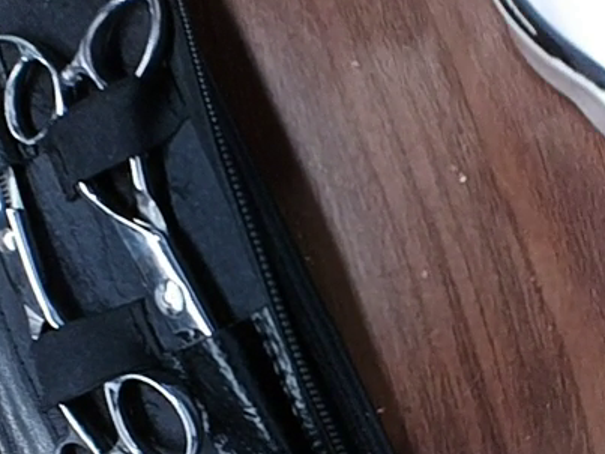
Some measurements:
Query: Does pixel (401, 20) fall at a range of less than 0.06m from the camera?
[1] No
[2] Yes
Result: 1
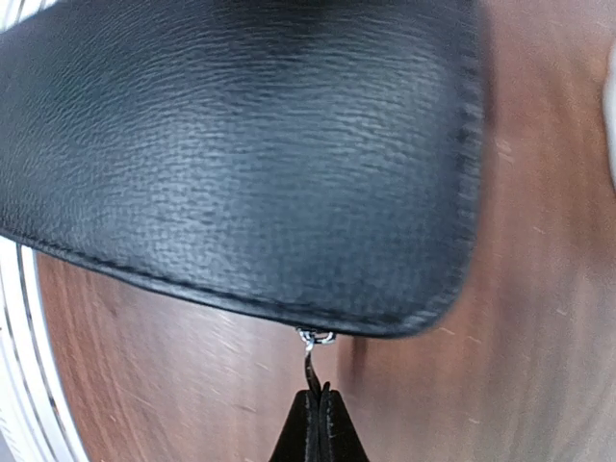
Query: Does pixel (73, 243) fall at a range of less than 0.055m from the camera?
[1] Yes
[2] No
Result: 2
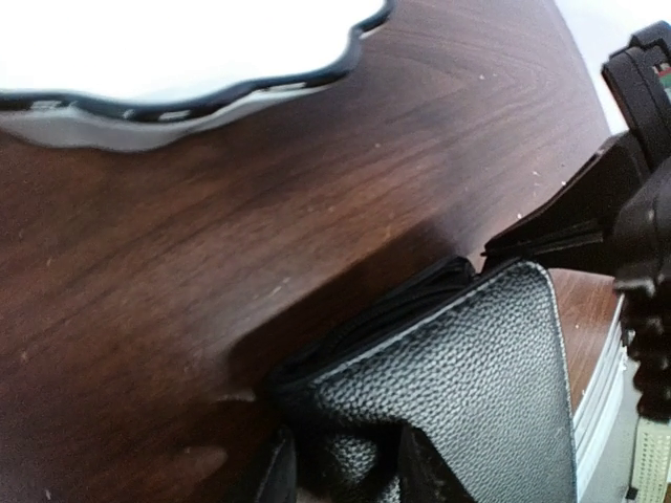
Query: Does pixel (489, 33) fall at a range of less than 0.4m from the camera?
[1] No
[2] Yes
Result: 2
